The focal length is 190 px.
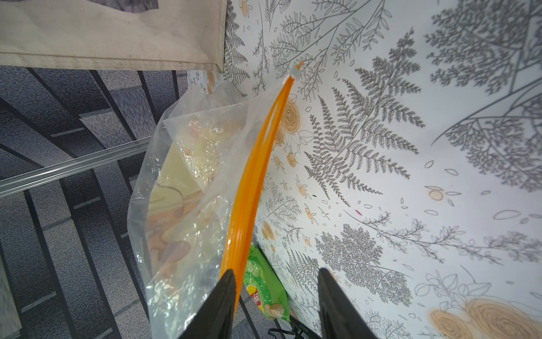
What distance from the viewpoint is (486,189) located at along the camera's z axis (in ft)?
0.364

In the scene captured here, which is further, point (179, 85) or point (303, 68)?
point (179, 85)

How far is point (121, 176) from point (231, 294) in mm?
837

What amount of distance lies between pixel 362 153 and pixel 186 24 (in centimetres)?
28.0

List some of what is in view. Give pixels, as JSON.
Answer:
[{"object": "white slider", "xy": [294, 75]}]

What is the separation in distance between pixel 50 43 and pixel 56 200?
658 mm

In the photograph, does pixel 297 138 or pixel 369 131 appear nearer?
pixel 369 131

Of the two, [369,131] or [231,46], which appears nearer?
[369,131]

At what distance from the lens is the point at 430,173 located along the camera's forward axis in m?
0.131

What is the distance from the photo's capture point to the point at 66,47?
231 mm

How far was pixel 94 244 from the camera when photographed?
62.8 cm

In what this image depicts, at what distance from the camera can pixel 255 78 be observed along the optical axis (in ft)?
0.863

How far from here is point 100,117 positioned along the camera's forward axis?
57.1 cm

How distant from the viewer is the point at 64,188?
64.8cm

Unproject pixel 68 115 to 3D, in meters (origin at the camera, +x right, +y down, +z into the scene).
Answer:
(-0.556, -0.139, 0.513)

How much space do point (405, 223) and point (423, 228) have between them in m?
0.013

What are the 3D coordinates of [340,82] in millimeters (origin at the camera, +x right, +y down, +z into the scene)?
(57, -71, 162)

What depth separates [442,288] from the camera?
153mm
